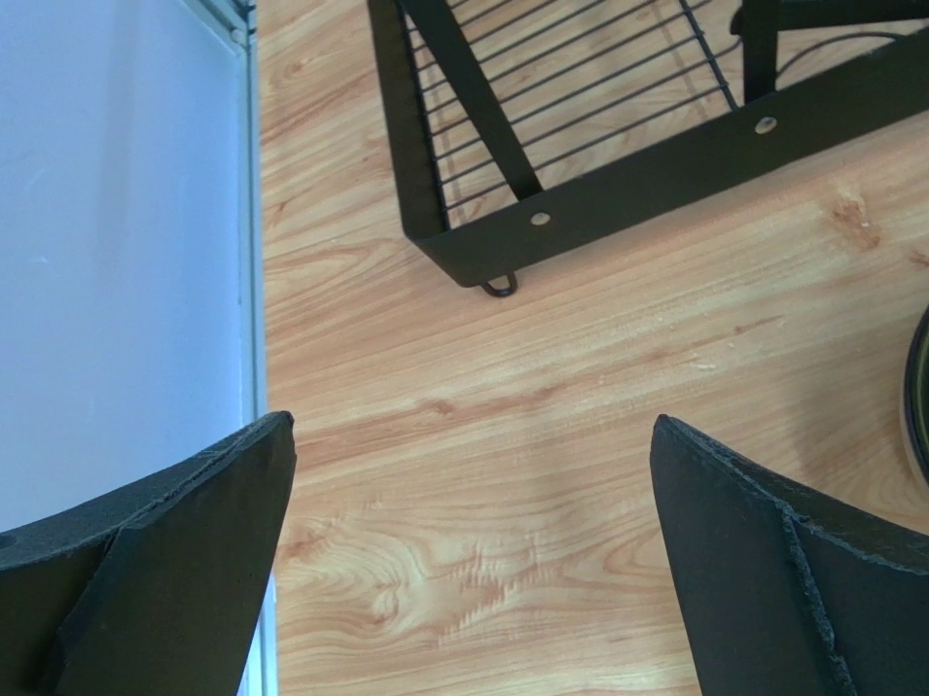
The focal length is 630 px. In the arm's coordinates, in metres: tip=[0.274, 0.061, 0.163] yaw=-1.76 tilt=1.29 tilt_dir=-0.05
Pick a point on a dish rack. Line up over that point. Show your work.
Dish rack: pixel (585, 110)
Going straight down, the gripper lands at: (618, 518)
Offset right in the picture: about -0.001 m
Offset up in the picture: about 0.223 m
Picture right, in the arm's axes = (cos(yaw), sin(yaw)) = (cos(-1.76), sin(-1.76)) = (-0.188, -0.982)
Picture up, in the arm's axes = (-sin(yaw), cos(yaw)) = (0.982, -0.188)
Move = offset right * picture right + offset up * picture up = -0.001 * (-0.188, -0.982) + 0.223 * (0.982, -0.188) = (0.219, -0.041) m
New position = tip + move = (0.274, 0.061) + (0.219, -0.041) = (0.493, 0.020) m
Length of the move = sqrt(0.219^2 + (-0.041)^2) = 0.223 m
Lined up before moving (within 0.02 m)? 0.223 >= 0.02, so no
